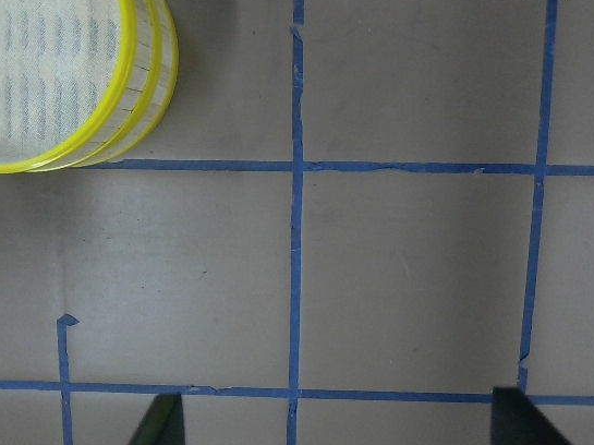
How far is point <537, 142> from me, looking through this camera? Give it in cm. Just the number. 48.9
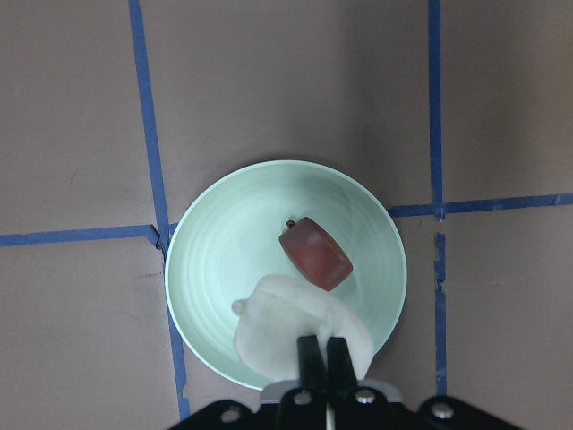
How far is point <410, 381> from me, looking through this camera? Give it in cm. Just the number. 38.9
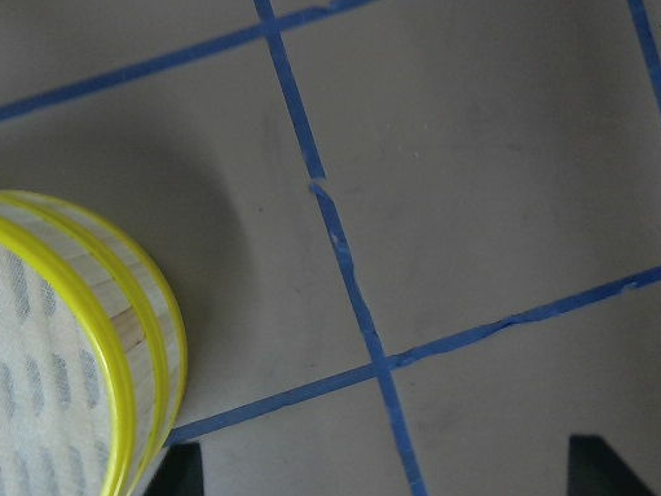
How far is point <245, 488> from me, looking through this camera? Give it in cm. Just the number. 41.4
